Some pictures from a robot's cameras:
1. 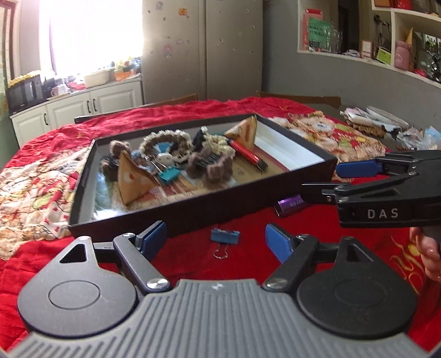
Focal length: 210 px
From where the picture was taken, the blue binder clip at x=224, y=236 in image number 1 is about 18.5 cm away.
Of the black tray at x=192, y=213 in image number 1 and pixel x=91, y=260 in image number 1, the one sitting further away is the black tray at x=192, y=213 in image number 1.
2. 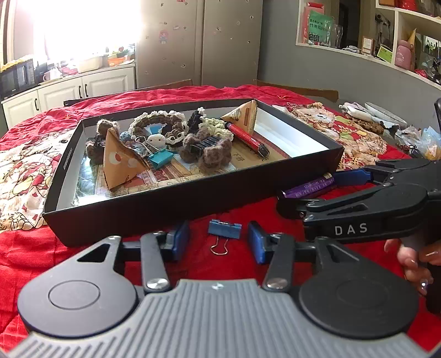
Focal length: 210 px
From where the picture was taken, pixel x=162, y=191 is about 14.1 cm away.
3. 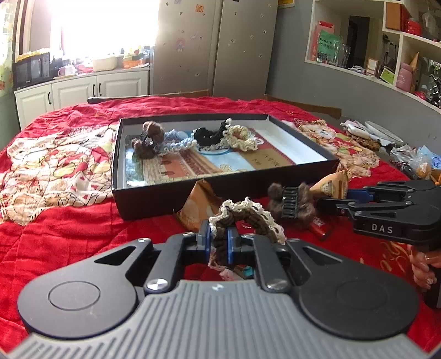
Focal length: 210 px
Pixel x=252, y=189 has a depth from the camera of 23.8 cm.
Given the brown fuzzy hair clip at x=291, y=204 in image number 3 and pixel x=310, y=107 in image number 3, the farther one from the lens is pixel x=310, y=107 in image number 3.
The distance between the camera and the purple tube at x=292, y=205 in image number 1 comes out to 21.5 cm.
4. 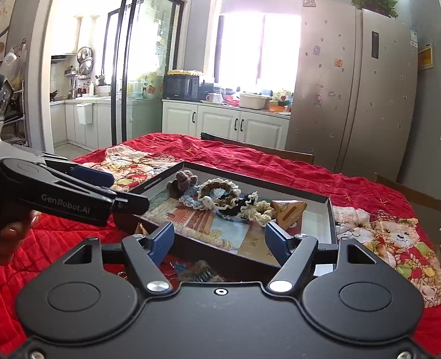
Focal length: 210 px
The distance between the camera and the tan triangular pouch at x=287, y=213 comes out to 31.3 cm.
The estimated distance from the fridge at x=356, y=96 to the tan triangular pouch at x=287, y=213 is 125.9 cm.
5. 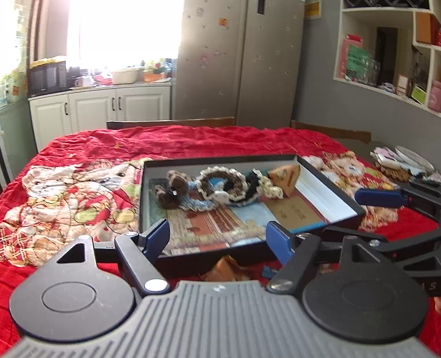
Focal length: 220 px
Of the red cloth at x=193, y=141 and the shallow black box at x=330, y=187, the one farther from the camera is the red cloth.
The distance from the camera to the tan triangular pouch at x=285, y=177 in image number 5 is 36.1 cm.
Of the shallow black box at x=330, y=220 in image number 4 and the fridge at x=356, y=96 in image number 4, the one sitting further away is the fridge.
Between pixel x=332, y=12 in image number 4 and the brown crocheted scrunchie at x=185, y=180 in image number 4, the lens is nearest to the brown crocheted scrunchie at x=185, y=180 in image number 4.
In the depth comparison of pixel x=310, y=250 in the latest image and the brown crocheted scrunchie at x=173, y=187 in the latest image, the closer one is pixel x=310, y=250 in the latest image.
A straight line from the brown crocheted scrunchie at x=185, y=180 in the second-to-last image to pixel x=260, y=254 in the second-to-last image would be 17.8 cm long.
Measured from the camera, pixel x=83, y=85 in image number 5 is 145.7 cm away.
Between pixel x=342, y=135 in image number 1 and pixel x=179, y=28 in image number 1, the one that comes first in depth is pixel x=342, y=135 in image number 1.
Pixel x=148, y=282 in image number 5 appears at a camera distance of 6.3 cm.
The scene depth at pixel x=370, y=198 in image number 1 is 10.3 cm.
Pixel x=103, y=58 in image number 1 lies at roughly 159.6 cm from the camera.
